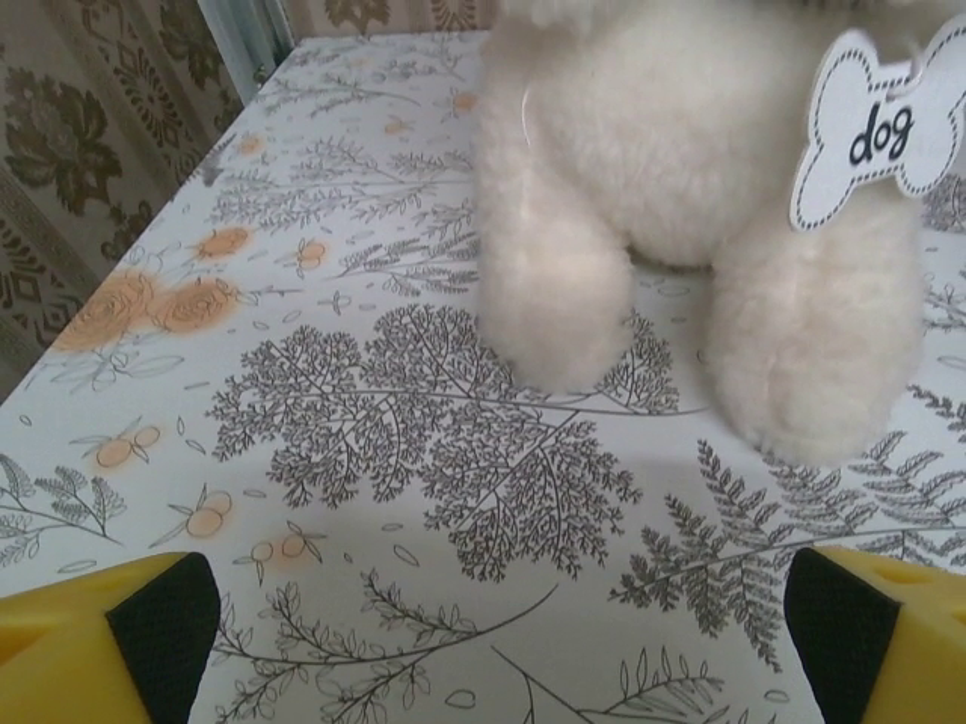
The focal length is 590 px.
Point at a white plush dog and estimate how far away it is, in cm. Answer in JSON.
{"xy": [658, 142], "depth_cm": 12.9}
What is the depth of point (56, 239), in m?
0.304
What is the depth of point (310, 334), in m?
0.220
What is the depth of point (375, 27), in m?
0.424
